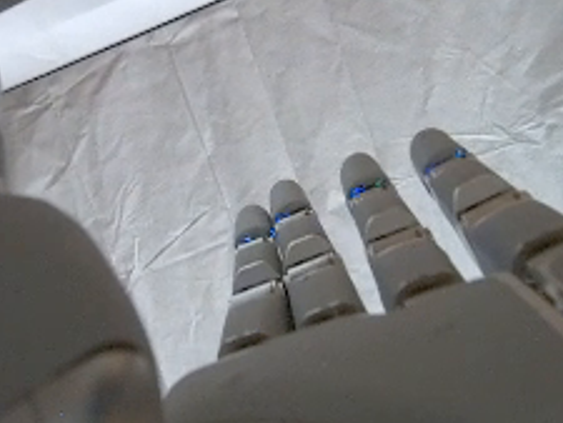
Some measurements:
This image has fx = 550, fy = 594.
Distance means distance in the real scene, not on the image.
[request] Please estimate how far the spot at [301, 58] lies from the spot at [163, 351].
[reply] 0.487 meters
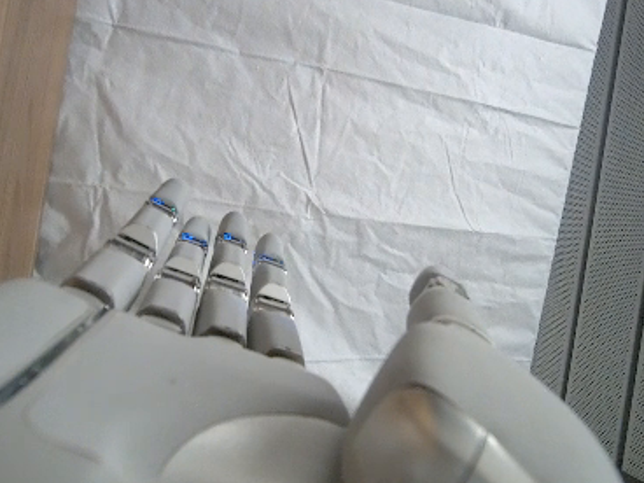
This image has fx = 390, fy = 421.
[request] Please estimate how far the spot at [203, 198] lies from the spot at [616, 455].
[reply] 1.458 meters
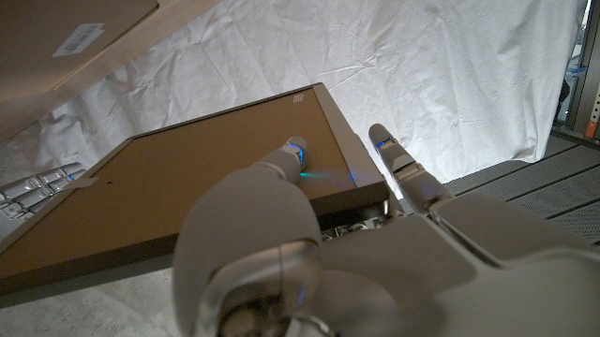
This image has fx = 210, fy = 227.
[request] Please estimate how far the spot at [540, 95] lies from the spot at [430, 111].
[reply] 0.354 meters
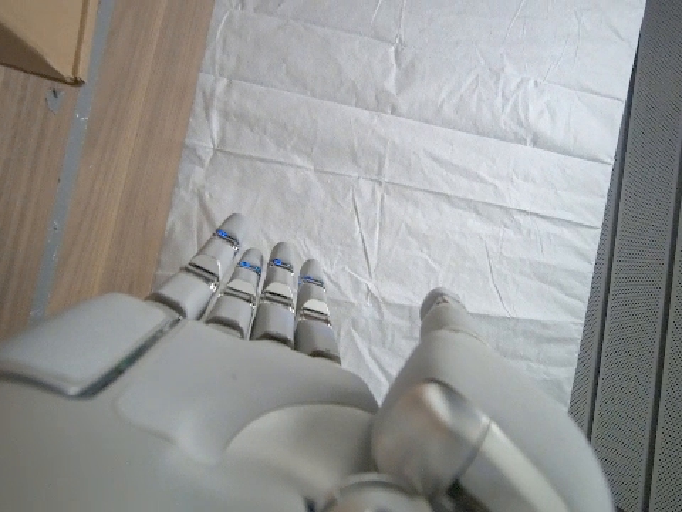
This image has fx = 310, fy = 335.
[request] Please estimate how far the spot at [561, 66] lies from the spot at [174, 232].
[reply] 0.789 meters
